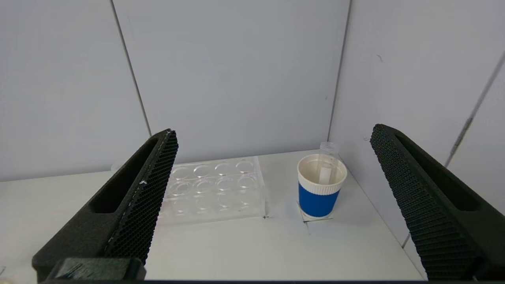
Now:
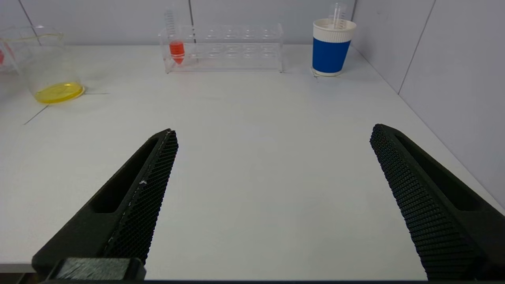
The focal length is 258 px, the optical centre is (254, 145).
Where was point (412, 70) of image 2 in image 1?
hidden
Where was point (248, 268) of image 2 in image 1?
out of view
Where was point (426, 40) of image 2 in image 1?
hidden
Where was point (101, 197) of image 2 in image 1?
on the gripper
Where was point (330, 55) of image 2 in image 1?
[318, 203]
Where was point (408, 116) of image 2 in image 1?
out of view
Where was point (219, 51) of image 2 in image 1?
[188, 197]
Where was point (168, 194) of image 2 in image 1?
out of view
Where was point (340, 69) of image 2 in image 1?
[330, 211]
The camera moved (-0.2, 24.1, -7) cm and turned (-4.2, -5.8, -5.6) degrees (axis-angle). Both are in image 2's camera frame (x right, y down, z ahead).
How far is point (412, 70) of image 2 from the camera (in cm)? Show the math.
Same point in image 1: hidden, so can't triangulate
Depth ~ 40.7 cm
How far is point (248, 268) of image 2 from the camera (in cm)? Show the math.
Same point in image 1: out of view, so can't triangulate
Depth ~ 21.3 cm
